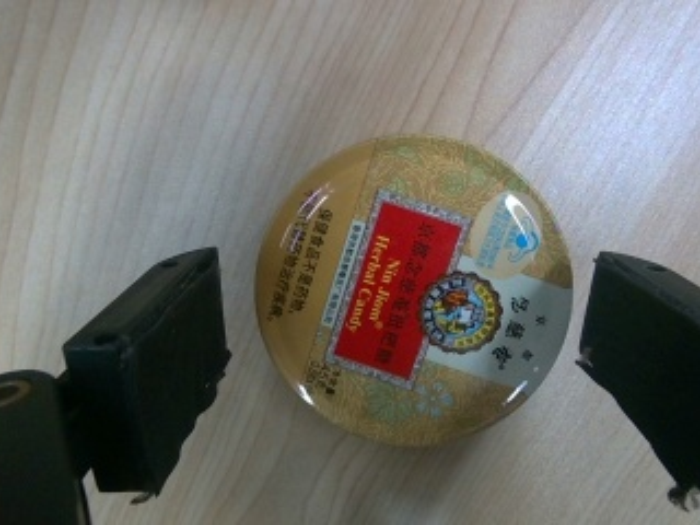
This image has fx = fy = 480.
Query: I need the width of the round gold candy tin at pixel (414, 292). In centimetres, please. Answer in a sentence.
Result: Side to side, the width of the round gold candy tin at pixel (414, 292) is about 6.1cm.
